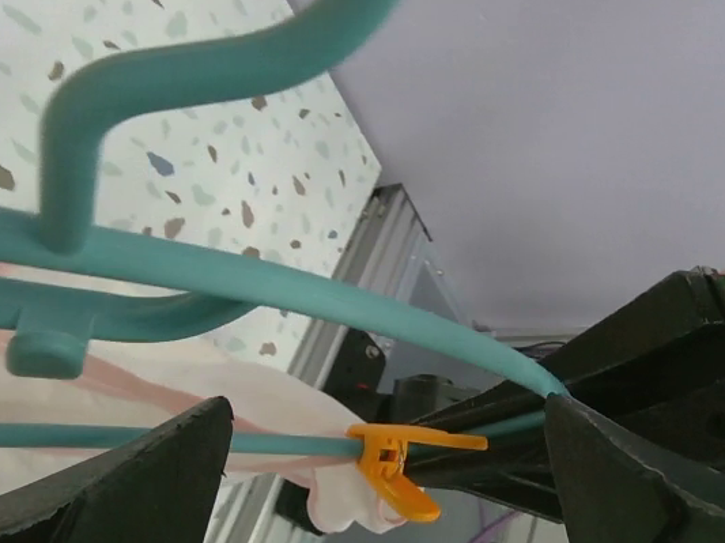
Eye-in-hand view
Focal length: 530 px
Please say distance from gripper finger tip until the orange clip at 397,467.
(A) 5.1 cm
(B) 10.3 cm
A
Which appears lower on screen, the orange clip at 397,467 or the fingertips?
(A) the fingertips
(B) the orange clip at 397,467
B
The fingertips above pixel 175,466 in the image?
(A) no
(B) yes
B
